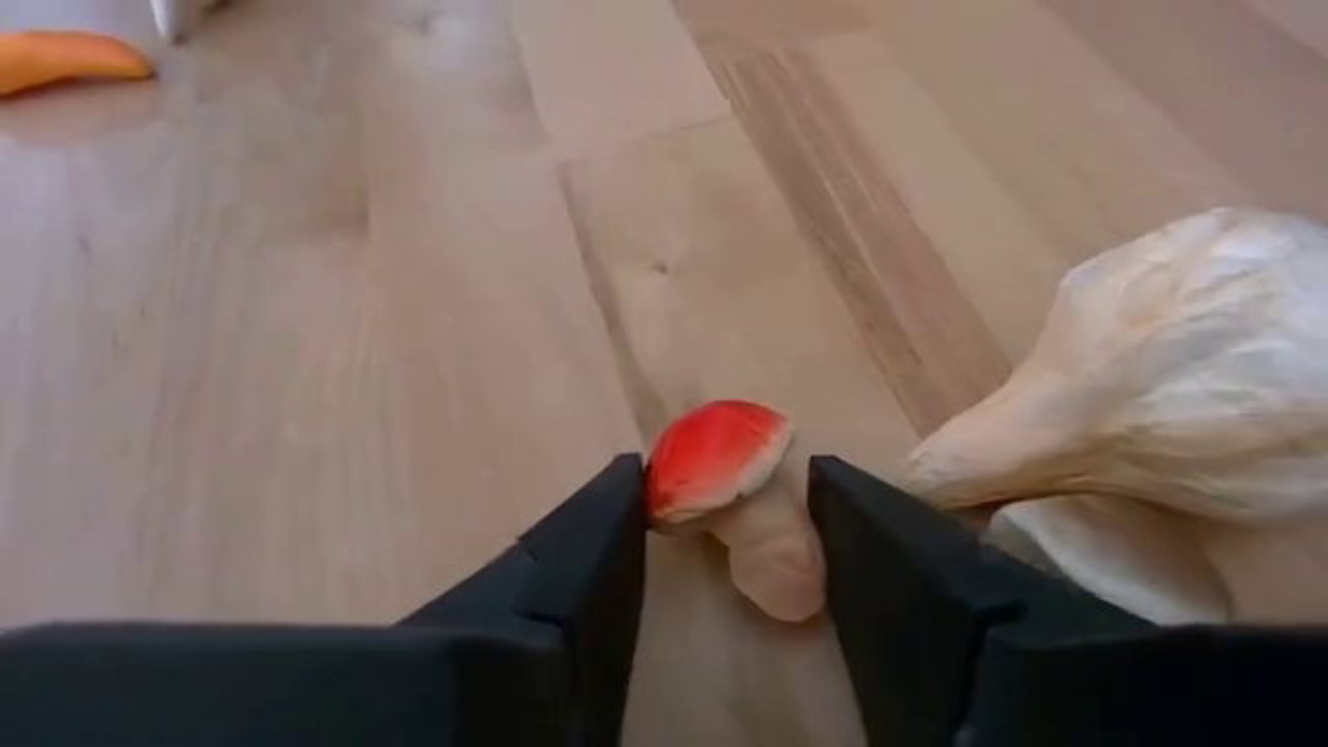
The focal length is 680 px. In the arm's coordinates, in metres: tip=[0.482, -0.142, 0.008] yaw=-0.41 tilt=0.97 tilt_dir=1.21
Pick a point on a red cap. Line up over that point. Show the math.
Red cap: at (723, 465)
Going straight down, the gripper lands at: (731, 497)
Gap right in the image ~ -0.001 m
Gap up in the image ~ 0.001 m
Image right, in the arm's axes = (cos(yaw), sin(yaw)) = (cos(-0.41), sin(-0.41)) = (0.917, -0.399)
Image up, in the arm's axes = (-sin(yaw), cos(yaw)) = (0.399, 0.917)
Move = gap right * image right + gap up * image up = -0.001 * (0.917, -0.399) + 0.001 * (0.399, 0.917) = (-0.001, 0.001) m
Goal = tip + move = (0.482, -0.142) + (-0.001, 0.001) = (0.481, -0.141) m
Length of the move = sqrt((-0.001)**2 + 0.001**2) = 0.001 m
Lined up before moving (within 0.02 m)? 0.001 < 0.02, so yes
